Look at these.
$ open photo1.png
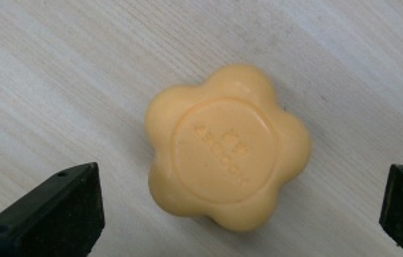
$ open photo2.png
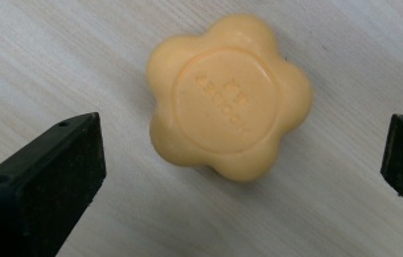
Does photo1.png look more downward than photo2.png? No.
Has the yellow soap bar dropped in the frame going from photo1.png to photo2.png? No.
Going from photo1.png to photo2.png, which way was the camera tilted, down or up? Down.
